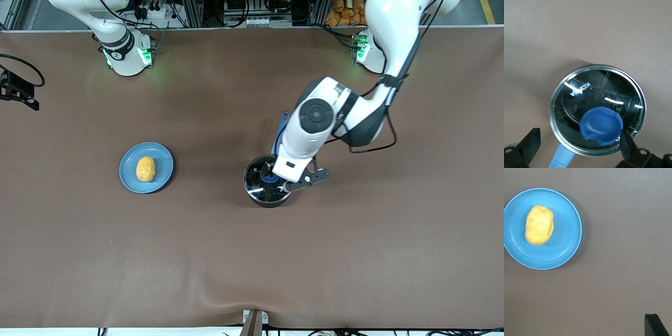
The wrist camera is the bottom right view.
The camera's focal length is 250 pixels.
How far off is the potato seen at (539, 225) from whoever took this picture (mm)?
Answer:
about 567 mm
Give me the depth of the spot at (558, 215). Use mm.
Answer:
about 610 mm
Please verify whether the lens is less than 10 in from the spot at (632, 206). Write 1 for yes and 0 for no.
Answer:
0
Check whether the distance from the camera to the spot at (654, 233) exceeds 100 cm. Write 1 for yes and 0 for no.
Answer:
0
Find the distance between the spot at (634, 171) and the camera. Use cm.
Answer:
about 58 cm
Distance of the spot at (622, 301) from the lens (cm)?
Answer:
about 67 cm
